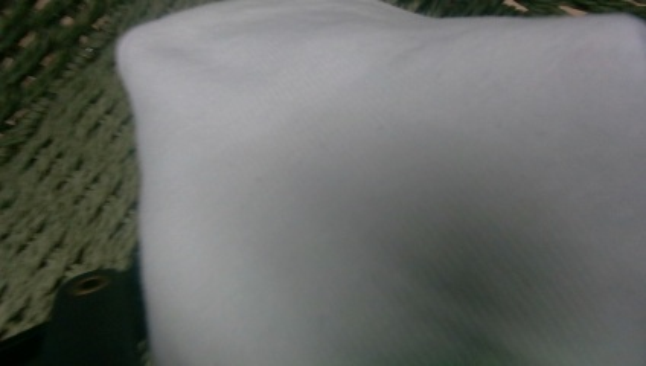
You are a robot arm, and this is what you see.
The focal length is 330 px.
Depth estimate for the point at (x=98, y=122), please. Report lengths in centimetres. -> 12.5 cm.
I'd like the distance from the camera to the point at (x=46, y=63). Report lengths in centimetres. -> 12.4 cm.
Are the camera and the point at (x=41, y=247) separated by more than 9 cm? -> Yes.
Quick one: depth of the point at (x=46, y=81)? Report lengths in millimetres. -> 127 mm.
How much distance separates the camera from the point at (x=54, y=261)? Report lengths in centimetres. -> 11.2 cm.
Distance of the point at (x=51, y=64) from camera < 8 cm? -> No.
